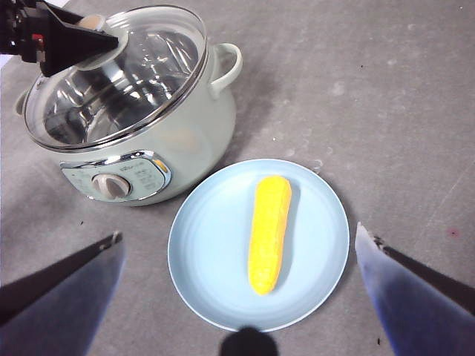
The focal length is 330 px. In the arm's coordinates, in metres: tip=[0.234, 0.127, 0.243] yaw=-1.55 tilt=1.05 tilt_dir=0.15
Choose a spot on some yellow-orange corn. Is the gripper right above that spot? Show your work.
Yellow-orange corn: at (269, 231)
Spot straight below the gripper: (295, 355)
Error right in the image: about -0.014 m
Error up in the image: about 0.109 m
Image right, in the arm's axes = (cos(yaw), sin(yaw)) = (cos(-1.55), sin(-1.55)) = (0.021, -1.000)
Image up, in the arm's axes = (-sin(yaw), cos(yaw)) = (1.000, 0.021)
Move = error right * image right + error up * image up = -0.014 * (0.021, -1.000) + 0.109 * (1.000, 0.021) = (0.109, 0.016) m
Goal = tip + move = (0.234, 0.127) + (0.109, 0.016) = (0.343, 0.143) m
Distance to move = sqrt(0.109^2 + 0.016^2) = 0.110 m
Lined up (within 0.02 m)? 0.110 >= 0.02, so no
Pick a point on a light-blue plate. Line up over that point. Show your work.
Light-blue plate: at (208, 245)
Spot straight below the gripper: (295, 355)
Error right in the image: about -0.089 m
Error up in the image: about 0.115 m
Image right, in the arm's axes = (cos(yaw), sin(yaw)) = (cos(-1.55), sin(-1.55)) = (0.021, -1.000)
Image up, in the arm's axes = (-sin(yaw), cos(yaw)) = (1.000, 0.021)
Move = error right * image right + error up * image up = -0.089 * (0.021, -1.000) + 0.115 * (1.000, 0.021) = (0.113, 0.091) m
Goal = tip + move = (0.234, 0.127) + (0.113, 0.091) = (0.347, 0.218) m
Distance to move = sqrt(0.113^2 + 0.091^2) = 0.145 m
Already lined up (within 0.02 m)? 0.145 >= 0.02, so no
